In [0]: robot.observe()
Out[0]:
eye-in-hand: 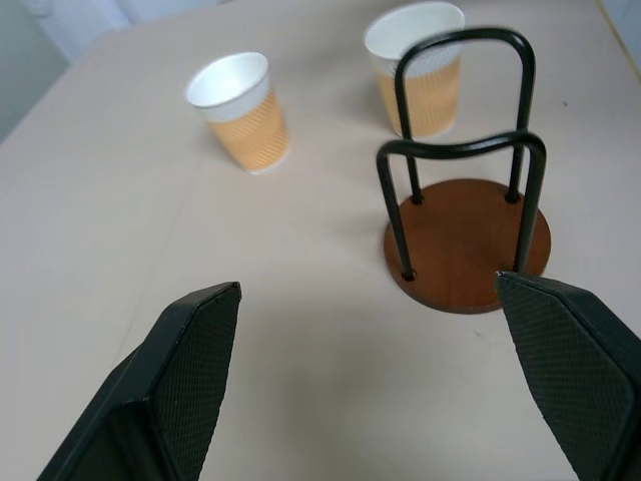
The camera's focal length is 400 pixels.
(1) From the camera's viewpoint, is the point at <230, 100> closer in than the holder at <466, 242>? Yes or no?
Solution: No
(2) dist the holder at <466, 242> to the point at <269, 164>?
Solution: 19.1 cm
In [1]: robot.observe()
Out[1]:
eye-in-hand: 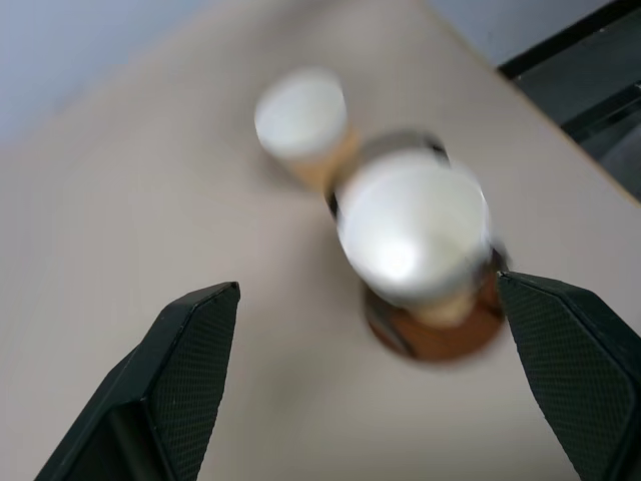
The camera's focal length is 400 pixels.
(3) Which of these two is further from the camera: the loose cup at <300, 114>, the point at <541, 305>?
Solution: The loose cup at <300, 114>
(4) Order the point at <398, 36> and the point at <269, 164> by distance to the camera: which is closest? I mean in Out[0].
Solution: The point at <398, 36>
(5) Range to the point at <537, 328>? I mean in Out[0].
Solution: 8.4 cm
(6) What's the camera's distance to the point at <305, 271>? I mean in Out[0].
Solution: 28.4 cm
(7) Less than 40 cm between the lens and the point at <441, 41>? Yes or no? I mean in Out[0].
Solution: Yes
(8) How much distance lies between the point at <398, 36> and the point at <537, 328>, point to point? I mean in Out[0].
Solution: 27.5 cm
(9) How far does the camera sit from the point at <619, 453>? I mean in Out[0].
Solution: 6.2 cm
